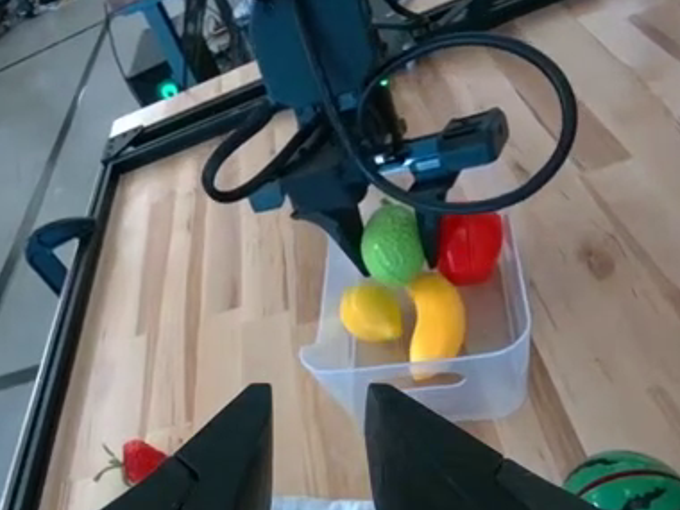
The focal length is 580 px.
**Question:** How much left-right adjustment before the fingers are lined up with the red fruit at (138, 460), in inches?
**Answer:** left 4.7

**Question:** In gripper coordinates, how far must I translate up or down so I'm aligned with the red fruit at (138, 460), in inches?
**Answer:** down 8.3

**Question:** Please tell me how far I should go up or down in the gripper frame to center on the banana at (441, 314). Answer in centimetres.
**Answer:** down 8.0

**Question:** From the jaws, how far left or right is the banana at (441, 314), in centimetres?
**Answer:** right 10.1

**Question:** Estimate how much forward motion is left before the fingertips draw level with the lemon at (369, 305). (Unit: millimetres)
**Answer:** 310

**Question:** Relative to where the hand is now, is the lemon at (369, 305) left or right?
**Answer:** right

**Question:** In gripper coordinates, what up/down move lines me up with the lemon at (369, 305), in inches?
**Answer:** down 3.4

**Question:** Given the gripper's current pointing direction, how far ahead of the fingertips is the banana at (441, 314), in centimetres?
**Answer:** 27.6

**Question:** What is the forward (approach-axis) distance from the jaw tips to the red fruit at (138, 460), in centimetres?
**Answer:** 29.3

